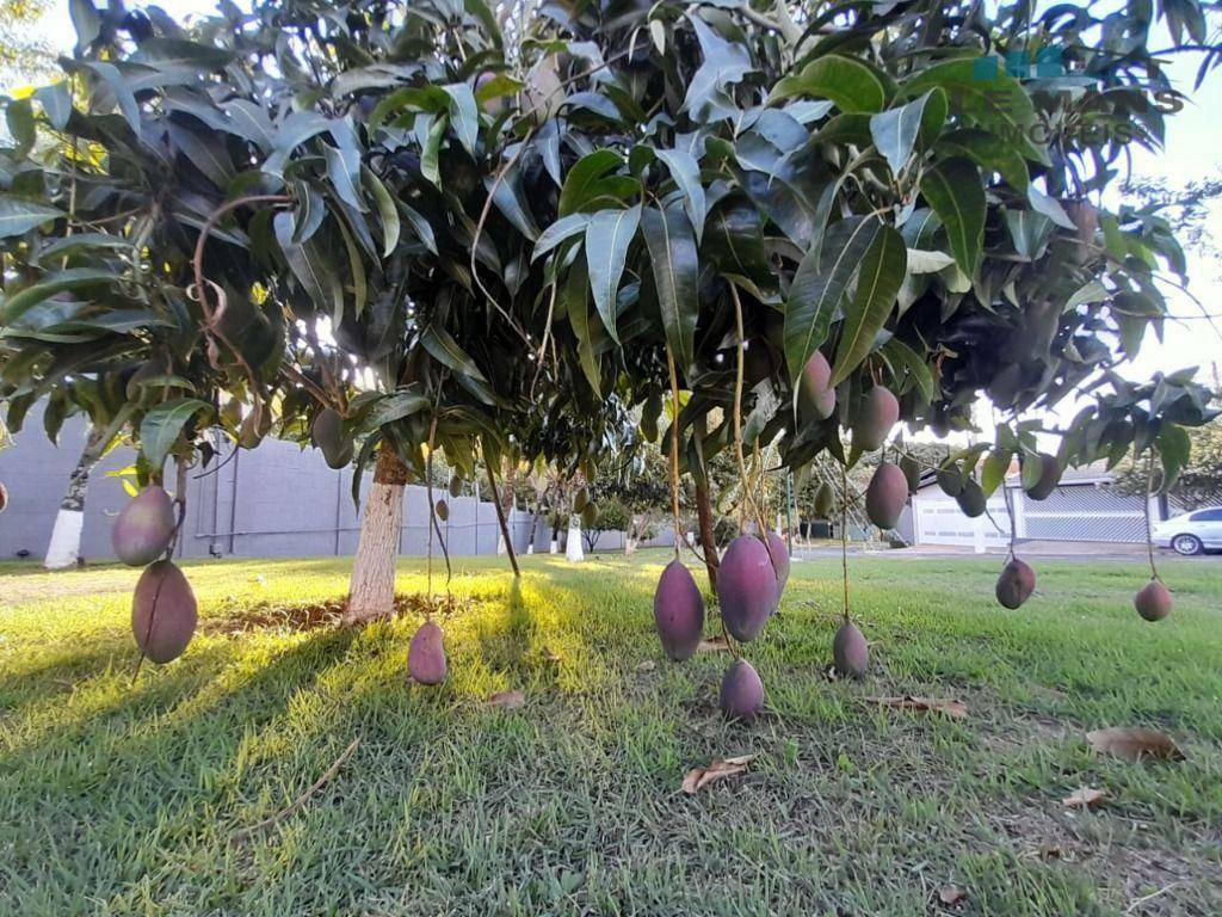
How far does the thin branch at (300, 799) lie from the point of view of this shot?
140 cm
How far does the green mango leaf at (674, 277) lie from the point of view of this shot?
88 cm
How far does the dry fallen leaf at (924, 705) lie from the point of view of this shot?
179 cm
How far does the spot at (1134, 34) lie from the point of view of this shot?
116 cm
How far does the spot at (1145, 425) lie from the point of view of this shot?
127 cm
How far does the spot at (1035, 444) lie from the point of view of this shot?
137 cm
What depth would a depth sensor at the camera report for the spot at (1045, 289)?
113 cm
